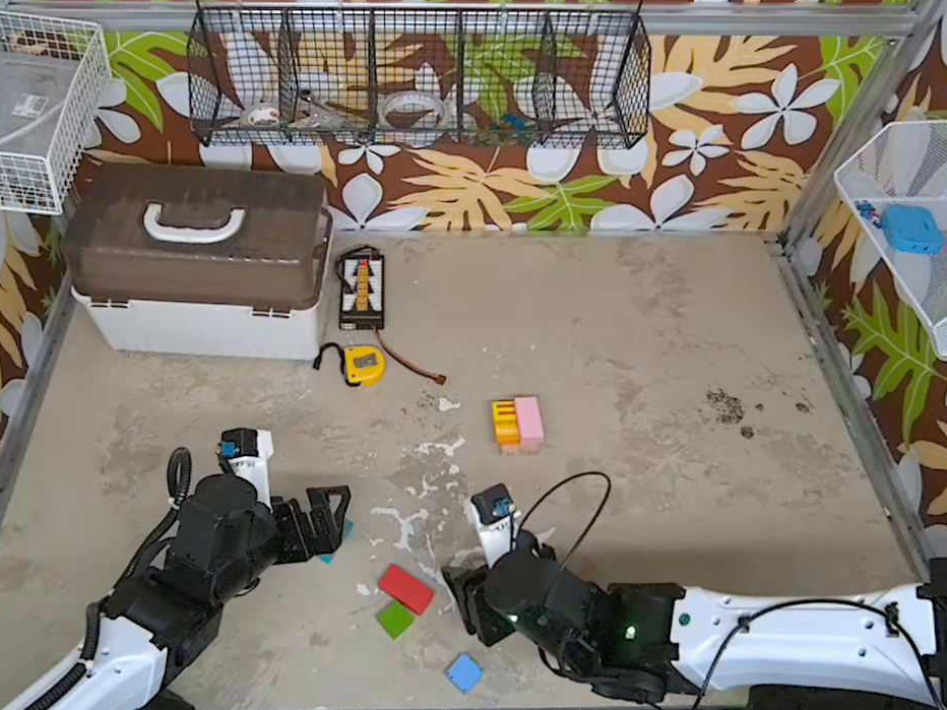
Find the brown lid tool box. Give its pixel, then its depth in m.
(200, 281), 0.966 m
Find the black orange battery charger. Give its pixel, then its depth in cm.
(361, 285), 114.2 cm
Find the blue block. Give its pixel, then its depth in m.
(465, 673), 0.808 m
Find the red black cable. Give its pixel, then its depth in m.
(437, 377), 1.051 m
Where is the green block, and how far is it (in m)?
(396, 620), 0.848 m
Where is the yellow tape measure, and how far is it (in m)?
(366, 366), 1.042 m
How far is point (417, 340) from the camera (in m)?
1.100
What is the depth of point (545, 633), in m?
0.620
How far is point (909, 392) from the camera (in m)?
0.989
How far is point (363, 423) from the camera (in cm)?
101.1
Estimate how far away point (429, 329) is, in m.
1.111
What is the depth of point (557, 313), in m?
1.132
